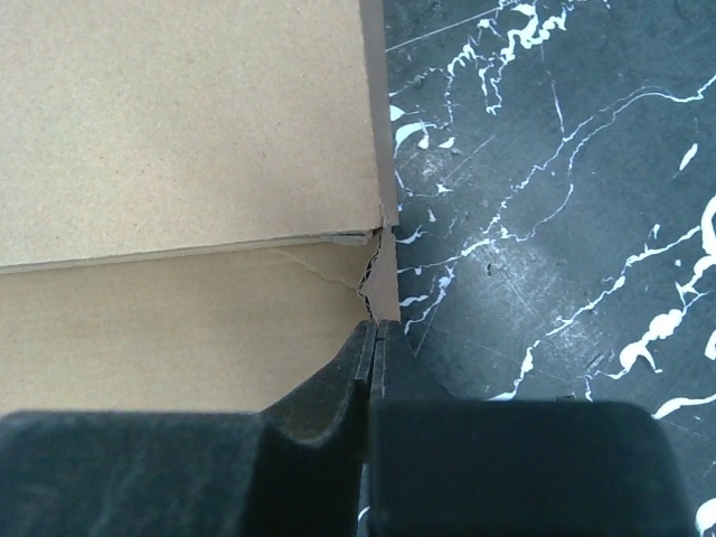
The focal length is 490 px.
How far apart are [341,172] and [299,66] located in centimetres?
2.8

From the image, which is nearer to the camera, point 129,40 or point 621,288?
point 129,40

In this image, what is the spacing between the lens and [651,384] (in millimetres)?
171

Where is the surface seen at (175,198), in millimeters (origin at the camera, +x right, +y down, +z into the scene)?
(-46, -18, 127)

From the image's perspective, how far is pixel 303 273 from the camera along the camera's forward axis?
175mm

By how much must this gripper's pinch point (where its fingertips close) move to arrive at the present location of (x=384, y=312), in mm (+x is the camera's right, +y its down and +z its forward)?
(4, -3, 26)

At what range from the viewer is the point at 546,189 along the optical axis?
17.0cm

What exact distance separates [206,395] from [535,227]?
0.137 m

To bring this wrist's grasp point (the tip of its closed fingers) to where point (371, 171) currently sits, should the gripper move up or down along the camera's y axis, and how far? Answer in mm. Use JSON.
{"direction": "up", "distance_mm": 43}

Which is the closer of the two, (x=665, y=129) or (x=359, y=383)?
(x=359, y=383)

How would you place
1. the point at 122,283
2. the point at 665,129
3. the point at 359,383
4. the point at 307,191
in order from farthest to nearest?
1. the point at 122,283
2. the point at 665,129
3. the point at 307,191
4. the point at 359,383

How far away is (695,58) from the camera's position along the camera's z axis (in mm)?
158

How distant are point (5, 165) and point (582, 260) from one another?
0.178 m

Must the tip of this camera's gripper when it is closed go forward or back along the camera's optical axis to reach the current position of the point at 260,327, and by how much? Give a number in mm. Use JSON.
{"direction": "forward", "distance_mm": 30}

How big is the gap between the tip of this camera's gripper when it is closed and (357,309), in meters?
0.025

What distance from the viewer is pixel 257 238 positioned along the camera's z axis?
124 millimetres

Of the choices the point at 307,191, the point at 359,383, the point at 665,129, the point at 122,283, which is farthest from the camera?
the point at 122,283

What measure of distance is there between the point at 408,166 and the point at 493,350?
2.98 inches

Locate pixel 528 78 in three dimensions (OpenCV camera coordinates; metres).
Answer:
(0.061, -0.067, 0.168)

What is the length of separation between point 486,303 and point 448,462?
0.501 feet

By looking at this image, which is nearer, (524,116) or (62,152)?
(62,152)

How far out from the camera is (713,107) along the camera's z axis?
15.9 cm

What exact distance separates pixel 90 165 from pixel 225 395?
0.094 m

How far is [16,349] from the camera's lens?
0.187 meters

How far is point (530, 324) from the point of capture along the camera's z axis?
0.176 m

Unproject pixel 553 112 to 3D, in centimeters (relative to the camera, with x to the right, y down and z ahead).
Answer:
(7.0, -5.6, 16.7)

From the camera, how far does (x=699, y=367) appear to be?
168 mm
